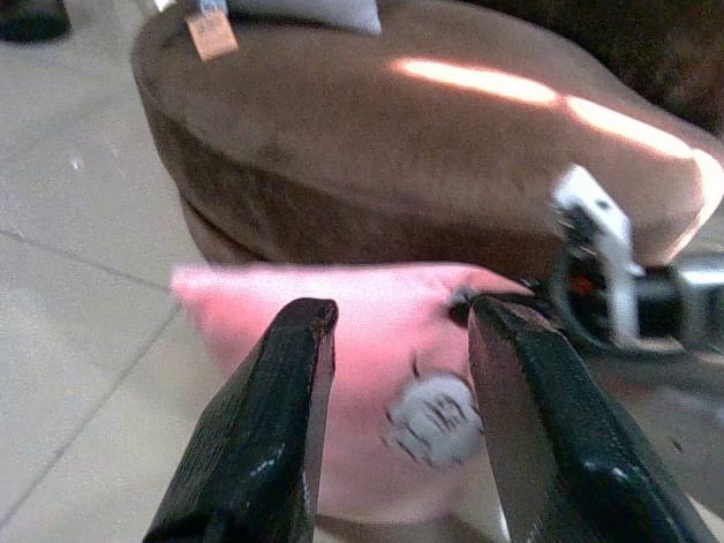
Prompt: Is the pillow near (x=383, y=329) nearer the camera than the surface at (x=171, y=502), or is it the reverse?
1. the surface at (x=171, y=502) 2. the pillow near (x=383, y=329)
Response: 1

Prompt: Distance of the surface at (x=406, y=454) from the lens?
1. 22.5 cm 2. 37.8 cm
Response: 2

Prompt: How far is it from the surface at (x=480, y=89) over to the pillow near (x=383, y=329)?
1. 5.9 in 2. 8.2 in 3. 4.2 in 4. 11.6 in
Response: 4

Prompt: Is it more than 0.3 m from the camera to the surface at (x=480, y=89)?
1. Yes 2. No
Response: 1

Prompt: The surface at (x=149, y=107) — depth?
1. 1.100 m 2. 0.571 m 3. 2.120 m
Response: 2

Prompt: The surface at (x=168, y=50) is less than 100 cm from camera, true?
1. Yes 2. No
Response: 1

